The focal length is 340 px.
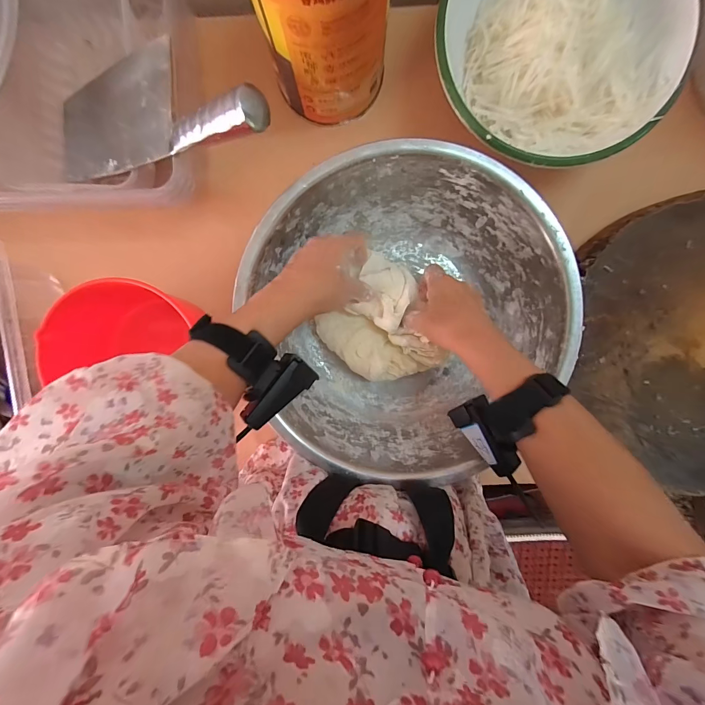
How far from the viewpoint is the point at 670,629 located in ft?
0.569

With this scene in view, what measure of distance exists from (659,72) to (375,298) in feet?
1.152

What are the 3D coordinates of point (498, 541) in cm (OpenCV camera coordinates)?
(15.9, 20.6, 37.3)

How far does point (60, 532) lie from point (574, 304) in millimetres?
416

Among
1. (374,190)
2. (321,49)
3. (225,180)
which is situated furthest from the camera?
(225,180)

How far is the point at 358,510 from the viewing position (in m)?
0.284

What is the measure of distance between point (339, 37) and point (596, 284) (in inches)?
14.61

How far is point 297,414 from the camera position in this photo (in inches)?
15.40

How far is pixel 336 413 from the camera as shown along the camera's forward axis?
43.6cm

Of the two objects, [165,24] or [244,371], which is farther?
[165,24]

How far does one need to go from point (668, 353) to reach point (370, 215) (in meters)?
0.393

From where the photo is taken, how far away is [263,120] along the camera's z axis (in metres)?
0.270

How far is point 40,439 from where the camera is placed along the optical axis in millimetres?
203

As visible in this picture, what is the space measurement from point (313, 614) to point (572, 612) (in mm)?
176

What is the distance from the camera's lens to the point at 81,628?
3.68 inches

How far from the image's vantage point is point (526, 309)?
1.299 ft

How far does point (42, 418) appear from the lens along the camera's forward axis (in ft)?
0.669

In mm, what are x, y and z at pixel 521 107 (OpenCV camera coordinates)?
(170, -247, 345)

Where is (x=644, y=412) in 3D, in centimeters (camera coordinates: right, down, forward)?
(35.4, 7.3, 41.6)

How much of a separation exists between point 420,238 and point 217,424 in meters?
0.331

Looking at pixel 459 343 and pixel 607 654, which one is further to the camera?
pixel 459 343

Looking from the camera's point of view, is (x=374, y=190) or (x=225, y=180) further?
(x=225, y=180)

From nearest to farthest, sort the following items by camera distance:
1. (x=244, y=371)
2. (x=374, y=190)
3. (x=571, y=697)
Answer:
(x=571, y=697)
(x=244, y=371)
(x=374, y=190)
